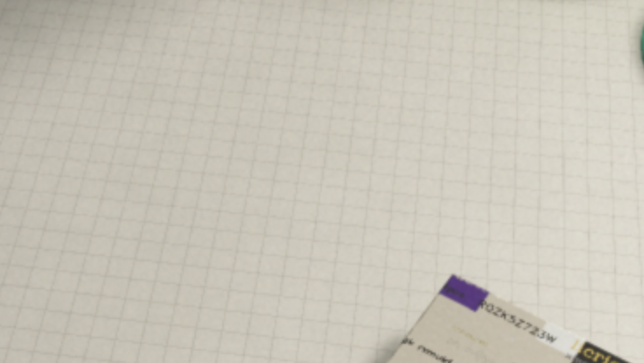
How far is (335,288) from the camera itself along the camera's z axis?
485mm

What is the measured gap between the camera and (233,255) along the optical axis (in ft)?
1.615

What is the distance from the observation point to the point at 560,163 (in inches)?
20.71

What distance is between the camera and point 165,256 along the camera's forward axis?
491 mm

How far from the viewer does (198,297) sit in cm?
48.0

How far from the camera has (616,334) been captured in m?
0.477
